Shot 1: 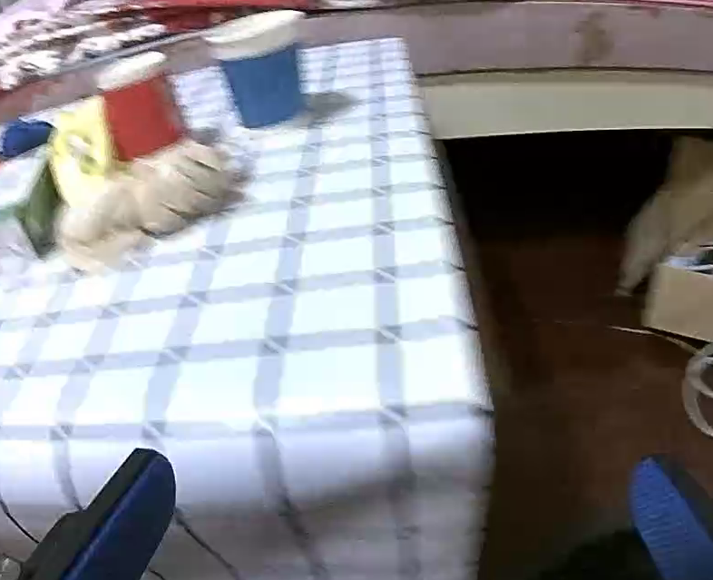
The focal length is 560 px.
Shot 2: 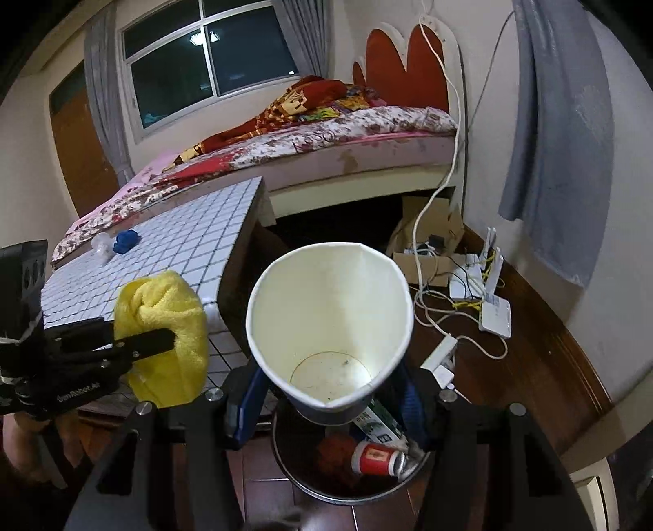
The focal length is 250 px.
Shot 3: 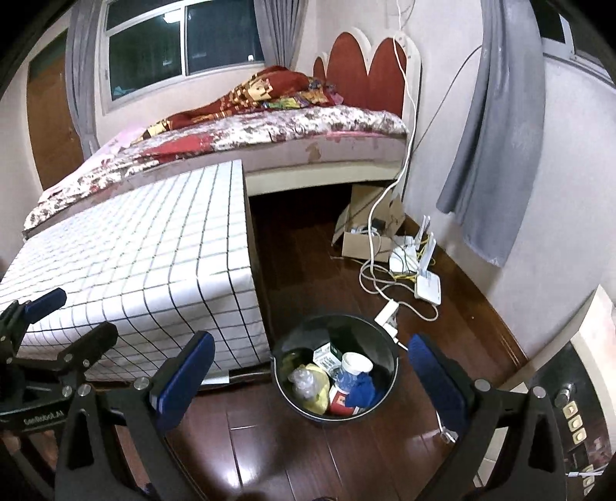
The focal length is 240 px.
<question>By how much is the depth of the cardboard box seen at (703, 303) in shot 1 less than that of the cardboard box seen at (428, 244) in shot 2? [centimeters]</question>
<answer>23.8 cm</answer>
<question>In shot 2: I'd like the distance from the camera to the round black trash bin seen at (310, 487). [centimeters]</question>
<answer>23.5 cm</answer>
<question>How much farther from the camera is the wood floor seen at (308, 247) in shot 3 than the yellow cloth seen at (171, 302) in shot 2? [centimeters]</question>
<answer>87.7 cm</answer>
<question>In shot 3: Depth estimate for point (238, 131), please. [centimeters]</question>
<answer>70.6 cm</answer>
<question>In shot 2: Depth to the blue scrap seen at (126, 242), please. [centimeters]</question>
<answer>45.8 cm</answer>
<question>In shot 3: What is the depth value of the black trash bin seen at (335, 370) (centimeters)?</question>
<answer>53.6 cm</answer>
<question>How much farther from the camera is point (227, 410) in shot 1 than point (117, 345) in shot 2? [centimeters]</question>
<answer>7.9 cm</answer>
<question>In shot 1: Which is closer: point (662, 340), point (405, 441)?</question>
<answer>Point (405, 441)</answer>
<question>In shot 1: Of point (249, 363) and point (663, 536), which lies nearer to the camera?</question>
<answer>Point (663, 536)</answer>
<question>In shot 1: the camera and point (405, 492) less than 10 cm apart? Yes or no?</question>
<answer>No</answer>
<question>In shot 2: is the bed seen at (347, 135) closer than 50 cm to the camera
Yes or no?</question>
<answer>No</answer>
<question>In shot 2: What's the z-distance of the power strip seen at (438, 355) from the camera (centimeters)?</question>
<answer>54.0 cm</answer>
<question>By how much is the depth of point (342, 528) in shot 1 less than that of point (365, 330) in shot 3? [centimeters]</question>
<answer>26.6 cm</answer>
